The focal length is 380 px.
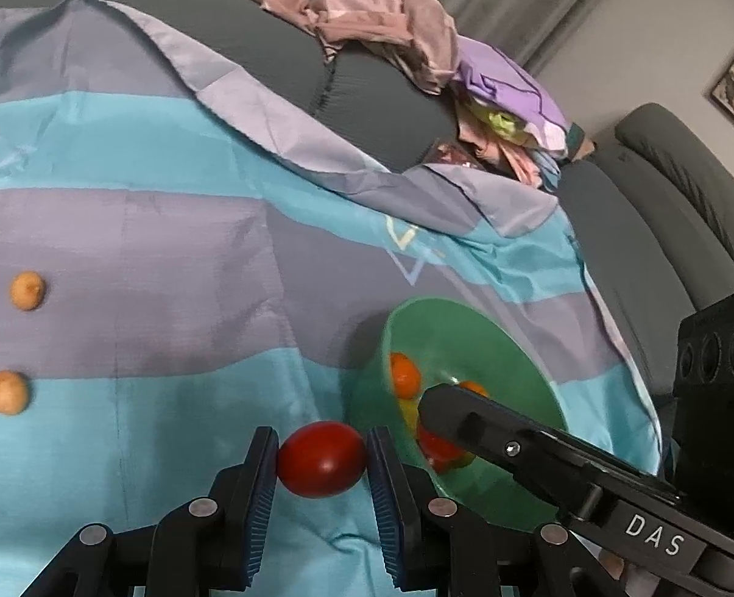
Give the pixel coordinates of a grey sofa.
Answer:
(694,185)

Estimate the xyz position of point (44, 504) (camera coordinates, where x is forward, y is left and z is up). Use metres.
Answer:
(0.120, 0.168, -0.104)

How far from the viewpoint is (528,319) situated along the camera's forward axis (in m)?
0.624

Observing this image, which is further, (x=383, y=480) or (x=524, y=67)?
(x=524, y=67)

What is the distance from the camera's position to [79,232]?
0.228 m

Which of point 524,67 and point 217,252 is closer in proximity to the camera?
point 217,252

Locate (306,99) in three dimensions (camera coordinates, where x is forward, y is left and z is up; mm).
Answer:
(527, 85, 315)

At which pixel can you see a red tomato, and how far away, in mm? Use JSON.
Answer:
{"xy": [323, 458], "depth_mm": 104}

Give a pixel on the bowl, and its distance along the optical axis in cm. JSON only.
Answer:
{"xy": [457, 312], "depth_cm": 32.5}

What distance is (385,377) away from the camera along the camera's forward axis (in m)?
0.210

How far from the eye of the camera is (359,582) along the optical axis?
0.170 meters

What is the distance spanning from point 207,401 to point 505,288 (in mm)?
556

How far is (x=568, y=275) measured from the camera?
669 millimetres

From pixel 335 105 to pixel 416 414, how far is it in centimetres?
49.2

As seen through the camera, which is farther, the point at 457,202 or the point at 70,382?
the point at 457,202

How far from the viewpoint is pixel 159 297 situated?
24.8cm

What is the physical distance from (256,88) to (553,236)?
1.977 ft

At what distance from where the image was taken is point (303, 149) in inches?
18.92

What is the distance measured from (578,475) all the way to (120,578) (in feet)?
0.377

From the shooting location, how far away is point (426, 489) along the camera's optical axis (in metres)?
0.085
